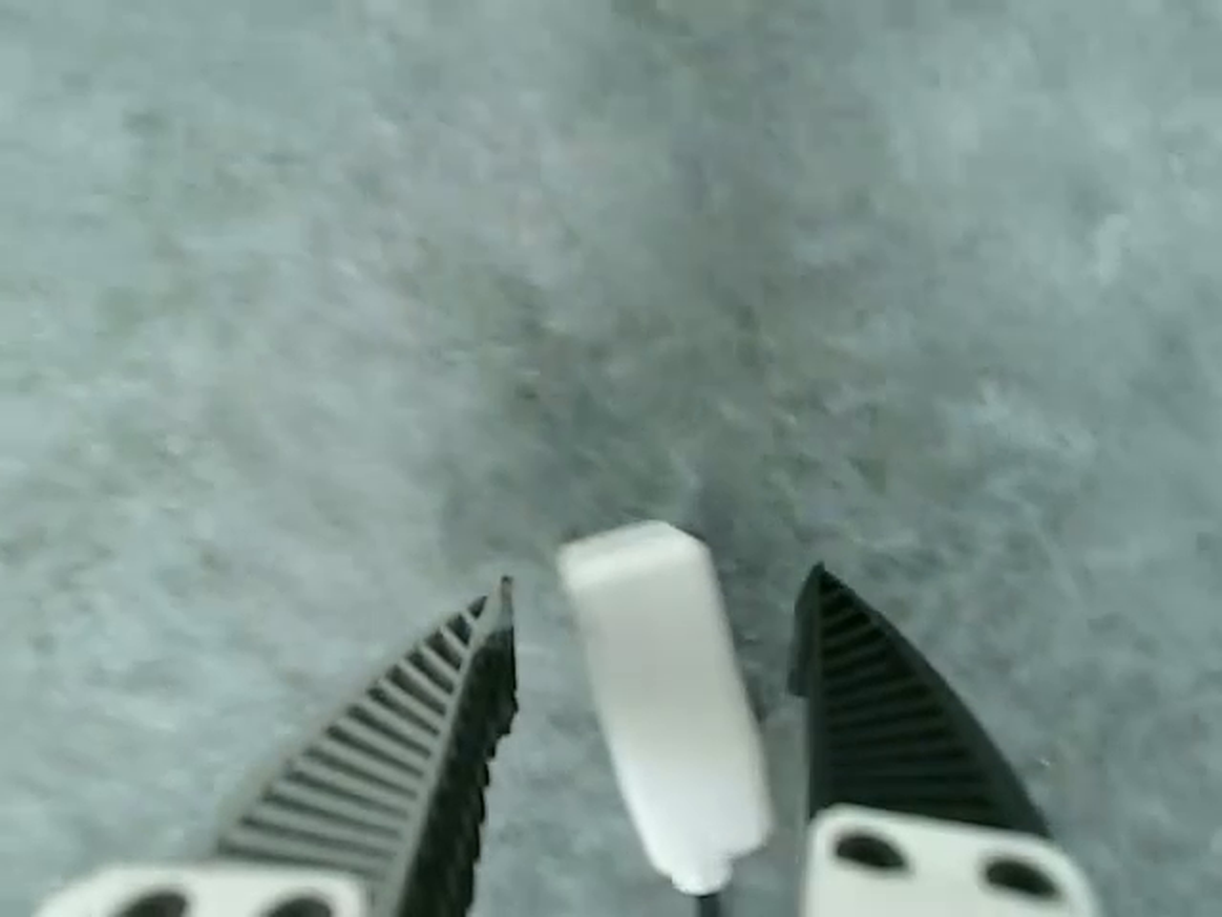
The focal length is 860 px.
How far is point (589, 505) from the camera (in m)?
0.16
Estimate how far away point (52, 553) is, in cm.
16.3
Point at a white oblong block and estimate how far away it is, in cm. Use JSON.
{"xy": [667, 707], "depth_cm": 12.8}
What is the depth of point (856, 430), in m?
0.15
